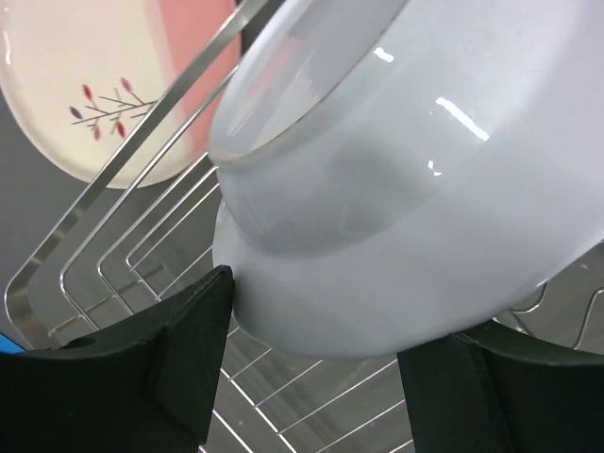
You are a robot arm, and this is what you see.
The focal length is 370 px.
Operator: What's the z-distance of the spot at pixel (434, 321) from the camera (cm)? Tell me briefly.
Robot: Somewhere near 8.8 cm.
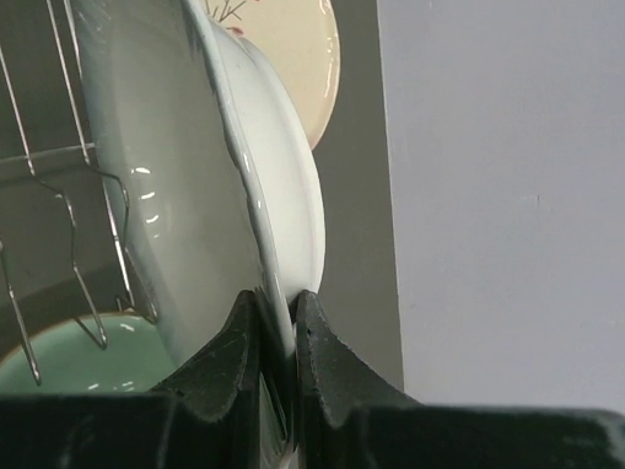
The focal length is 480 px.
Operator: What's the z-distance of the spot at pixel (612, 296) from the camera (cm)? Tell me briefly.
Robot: Somewhere near 51.1 cm.
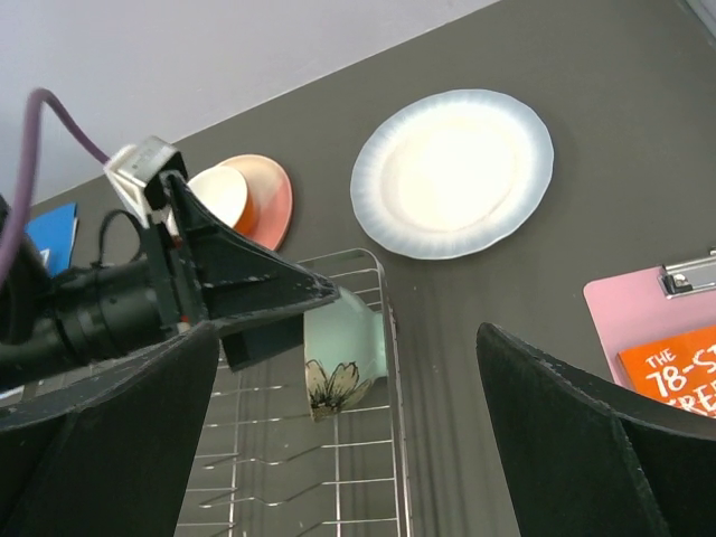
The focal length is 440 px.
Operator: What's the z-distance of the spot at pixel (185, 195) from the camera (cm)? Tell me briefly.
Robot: Somewhere near 25.3 cm.
